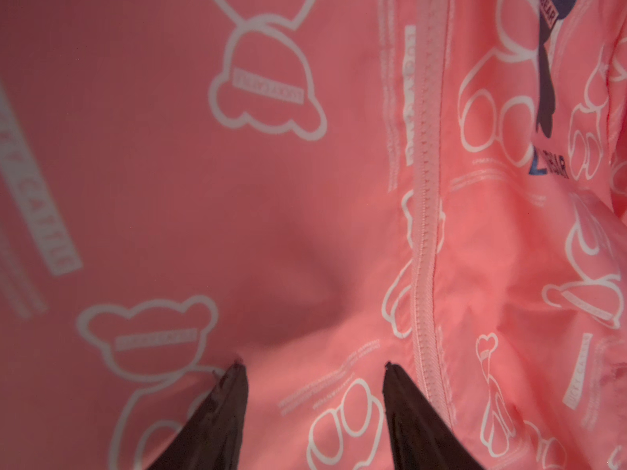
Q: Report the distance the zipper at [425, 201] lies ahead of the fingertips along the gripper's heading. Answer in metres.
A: 0.044 m
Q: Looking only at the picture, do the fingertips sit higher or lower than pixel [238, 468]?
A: higher
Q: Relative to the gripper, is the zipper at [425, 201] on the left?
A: no
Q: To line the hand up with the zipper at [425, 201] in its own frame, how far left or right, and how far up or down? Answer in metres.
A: right 0.044 m; up 0.047 m
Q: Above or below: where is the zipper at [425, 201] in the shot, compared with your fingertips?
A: above
